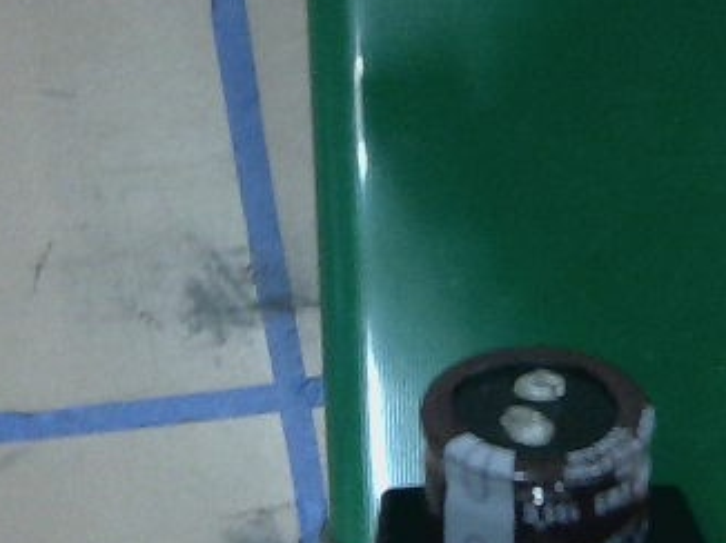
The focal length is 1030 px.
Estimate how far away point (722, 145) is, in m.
0.230
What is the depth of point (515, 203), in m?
0.233
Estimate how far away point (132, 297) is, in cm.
31.3
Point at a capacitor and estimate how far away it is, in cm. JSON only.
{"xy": [535, 432], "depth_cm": 13.7}
